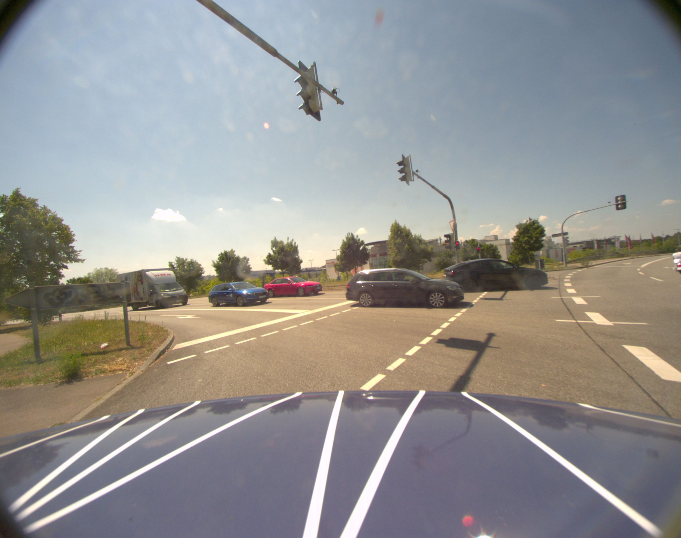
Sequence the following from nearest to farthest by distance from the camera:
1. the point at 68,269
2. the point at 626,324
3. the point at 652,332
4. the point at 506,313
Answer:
1. the point at 652,332
2. the point at 626,324
3. the point at 506,313
4. the point at 68,269

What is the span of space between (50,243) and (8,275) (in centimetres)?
276

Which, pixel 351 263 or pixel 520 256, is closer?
pixel 351 263

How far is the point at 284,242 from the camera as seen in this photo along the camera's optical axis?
4049cm

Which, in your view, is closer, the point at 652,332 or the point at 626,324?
the point at 652,332

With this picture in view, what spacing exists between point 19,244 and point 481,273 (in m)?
27.4

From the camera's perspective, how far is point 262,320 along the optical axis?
9341 millimetres

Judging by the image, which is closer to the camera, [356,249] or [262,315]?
[262,315]

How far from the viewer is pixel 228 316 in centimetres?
1141

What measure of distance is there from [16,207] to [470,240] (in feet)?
180

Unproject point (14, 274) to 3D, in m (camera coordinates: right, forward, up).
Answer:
(-19.06, 13.91, -0.18)

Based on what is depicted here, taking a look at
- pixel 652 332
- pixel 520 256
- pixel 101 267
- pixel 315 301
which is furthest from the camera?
pixel 101 267

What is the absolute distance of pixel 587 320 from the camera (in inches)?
253

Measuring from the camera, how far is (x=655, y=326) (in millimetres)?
5658

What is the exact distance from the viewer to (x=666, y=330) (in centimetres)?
523

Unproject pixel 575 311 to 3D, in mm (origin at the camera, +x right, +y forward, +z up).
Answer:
(7185, 7363, -1242)

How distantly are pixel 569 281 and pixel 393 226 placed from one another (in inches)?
875

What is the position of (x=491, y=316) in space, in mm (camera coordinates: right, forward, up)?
(4606, 7375, -1397)

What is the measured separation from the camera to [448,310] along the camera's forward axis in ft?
28.7

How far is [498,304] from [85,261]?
25.9 m

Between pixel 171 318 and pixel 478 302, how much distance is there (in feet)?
48.9

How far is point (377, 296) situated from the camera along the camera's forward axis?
9090 millimetres

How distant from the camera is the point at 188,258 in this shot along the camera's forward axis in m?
50.4
